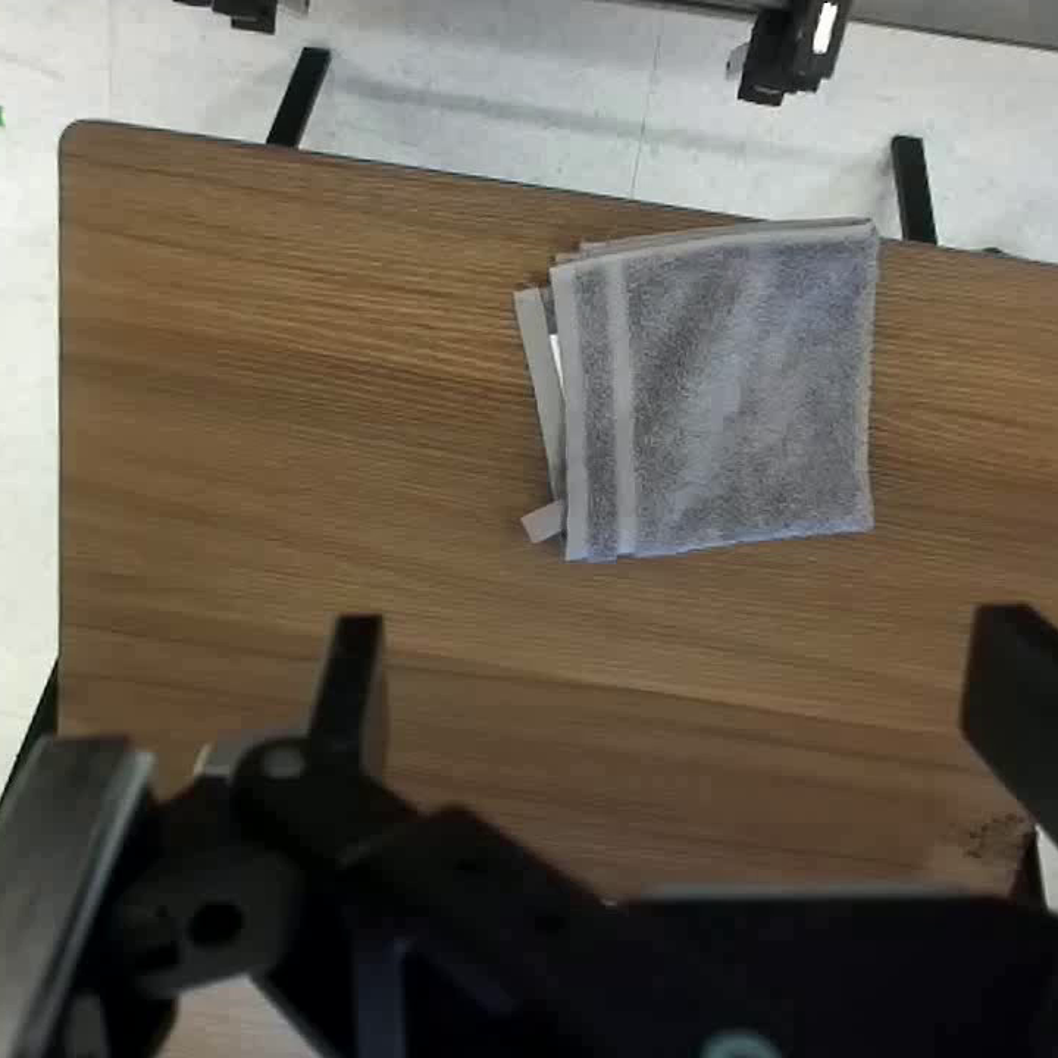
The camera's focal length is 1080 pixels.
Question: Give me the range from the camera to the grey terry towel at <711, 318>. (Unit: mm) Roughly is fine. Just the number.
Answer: 571

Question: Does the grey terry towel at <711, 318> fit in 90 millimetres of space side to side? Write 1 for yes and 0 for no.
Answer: 0

